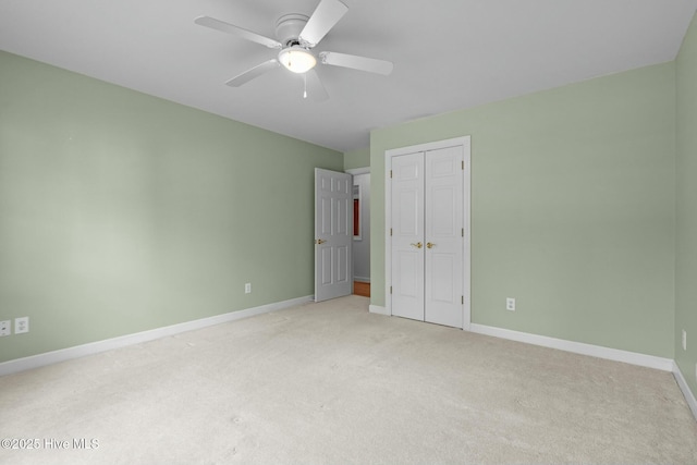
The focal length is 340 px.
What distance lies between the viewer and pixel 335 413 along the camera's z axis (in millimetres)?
2027

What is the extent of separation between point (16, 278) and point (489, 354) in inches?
152

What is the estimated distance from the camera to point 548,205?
3178 mm

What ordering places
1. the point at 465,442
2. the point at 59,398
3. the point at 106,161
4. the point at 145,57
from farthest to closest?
the point at 106,161
the point at 145,57
the point at 59,398
the point at 465,442

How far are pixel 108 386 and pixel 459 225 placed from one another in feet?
11.2

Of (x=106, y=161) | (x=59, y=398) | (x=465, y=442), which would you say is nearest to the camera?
(x=465, y=442)

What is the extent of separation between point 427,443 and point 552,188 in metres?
2.54

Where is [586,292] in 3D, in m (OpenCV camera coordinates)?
(2.09, 0.53, 2.97)

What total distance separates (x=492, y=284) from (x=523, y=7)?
245cm

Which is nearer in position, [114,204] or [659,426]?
[659,426]

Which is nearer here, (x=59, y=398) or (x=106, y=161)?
(x=59, y=398)

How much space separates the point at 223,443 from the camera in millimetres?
1742

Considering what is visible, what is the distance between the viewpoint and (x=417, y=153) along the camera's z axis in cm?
407

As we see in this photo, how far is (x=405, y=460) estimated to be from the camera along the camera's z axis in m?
1.62

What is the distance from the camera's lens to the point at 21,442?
5.70ft

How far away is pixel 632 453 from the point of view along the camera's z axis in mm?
1656

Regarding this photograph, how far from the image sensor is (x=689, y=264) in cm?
217

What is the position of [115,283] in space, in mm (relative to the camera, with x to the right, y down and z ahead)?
(-2152, 474, 3135)

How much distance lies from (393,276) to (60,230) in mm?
3377

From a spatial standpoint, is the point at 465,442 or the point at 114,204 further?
the point at 114,204

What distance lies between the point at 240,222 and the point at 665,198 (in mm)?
4134

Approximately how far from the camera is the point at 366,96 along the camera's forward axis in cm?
335

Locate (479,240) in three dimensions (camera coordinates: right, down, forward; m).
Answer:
(1.39, 0.08, 3.60)
